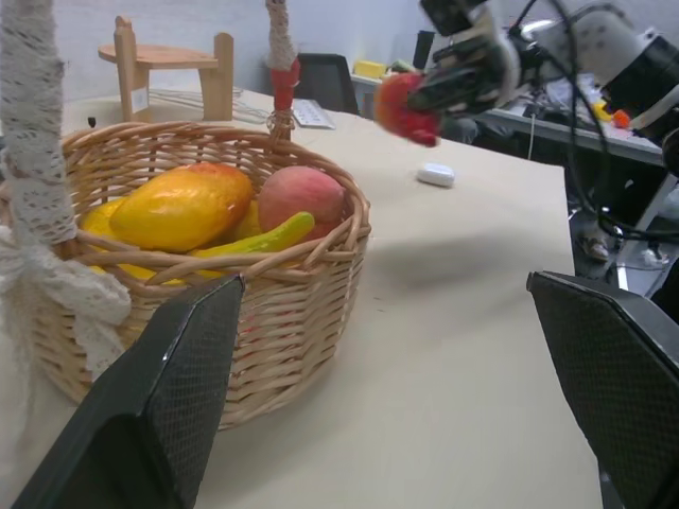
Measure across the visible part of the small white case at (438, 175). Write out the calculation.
Actual span ≈ 5.2 cm
Endpoints: (418, 170), (454, 179)
Apparent span = √((454 − 418)² + (179 − 170)²) = 37 px
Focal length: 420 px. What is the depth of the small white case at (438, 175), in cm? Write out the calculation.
Distance = focal length × actual span ÷ apparent span = 420 × 5.2 ÷ 37 = 59.0 cm
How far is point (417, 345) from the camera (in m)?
0.305
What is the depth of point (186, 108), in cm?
71.1
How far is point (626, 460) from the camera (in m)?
0.067
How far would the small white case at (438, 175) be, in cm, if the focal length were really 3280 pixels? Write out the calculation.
Distance = focal length × actual span ÷ apparent span = 3280 × 5.2 ÷ 37 = 461.0 cm
